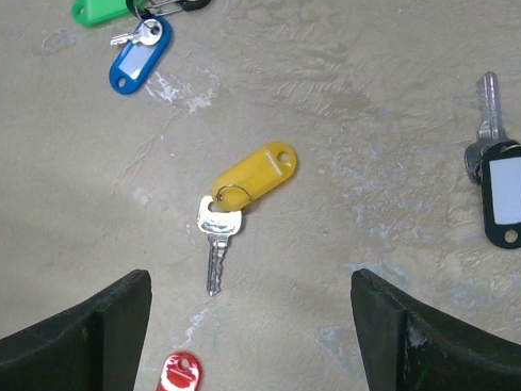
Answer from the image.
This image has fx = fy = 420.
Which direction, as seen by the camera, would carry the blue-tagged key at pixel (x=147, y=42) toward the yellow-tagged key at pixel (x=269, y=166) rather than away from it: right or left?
Right
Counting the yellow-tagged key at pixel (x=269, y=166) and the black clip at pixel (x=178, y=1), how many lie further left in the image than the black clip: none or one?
None
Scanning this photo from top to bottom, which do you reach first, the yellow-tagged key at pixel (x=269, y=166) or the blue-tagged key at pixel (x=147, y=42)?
The blue-tagged key
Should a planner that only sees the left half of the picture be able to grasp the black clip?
Yes
